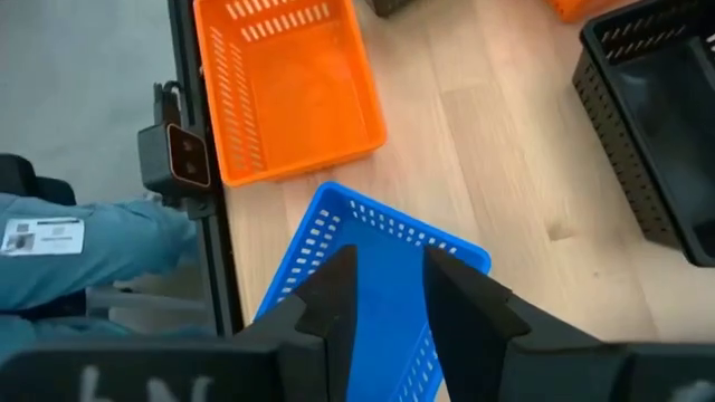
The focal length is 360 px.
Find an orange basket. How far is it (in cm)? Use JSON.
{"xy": [296, 116], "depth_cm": 30.1}
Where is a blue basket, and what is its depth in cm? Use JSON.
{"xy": [396, 373], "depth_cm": 25.8}
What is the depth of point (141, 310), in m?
1.158
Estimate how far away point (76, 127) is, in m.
1.290
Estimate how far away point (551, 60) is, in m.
0.279
